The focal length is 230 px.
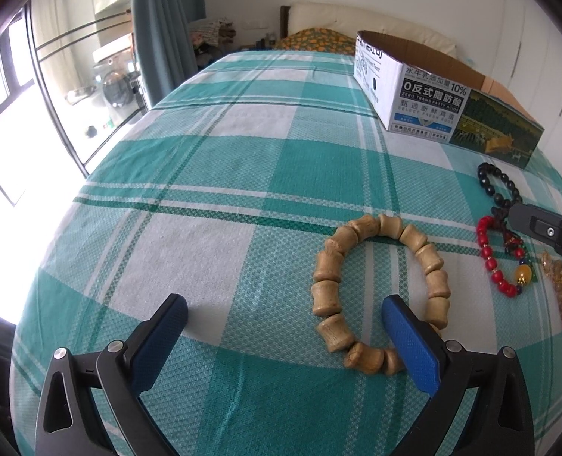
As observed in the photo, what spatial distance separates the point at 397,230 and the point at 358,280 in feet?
0.13

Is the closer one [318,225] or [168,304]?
[168,304]

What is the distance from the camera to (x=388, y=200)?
0.15m

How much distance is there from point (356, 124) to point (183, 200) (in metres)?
0.18

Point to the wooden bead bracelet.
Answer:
(379, 294)

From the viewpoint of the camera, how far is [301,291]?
116 mm

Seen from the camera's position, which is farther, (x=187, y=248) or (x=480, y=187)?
(x=480, y=187)

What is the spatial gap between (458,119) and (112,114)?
8.942ft

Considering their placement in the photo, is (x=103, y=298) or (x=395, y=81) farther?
(x=395, y=81)

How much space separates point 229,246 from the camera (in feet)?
0.44

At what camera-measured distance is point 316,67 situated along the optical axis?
35.8 centimetres

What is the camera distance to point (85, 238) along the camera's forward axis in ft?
0.45

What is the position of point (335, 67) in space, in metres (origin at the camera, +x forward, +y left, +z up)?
(0.365, -0.106, 0.316)

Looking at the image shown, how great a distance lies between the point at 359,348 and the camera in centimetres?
8.7

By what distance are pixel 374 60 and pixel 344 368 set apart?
0.30 meters

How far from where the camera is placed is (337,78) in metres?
0.32

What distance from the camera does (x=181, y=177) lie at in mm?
171

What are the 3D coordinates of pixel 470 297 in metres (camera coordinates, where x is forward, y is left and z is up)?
(0.106, -0.121, -0.044)
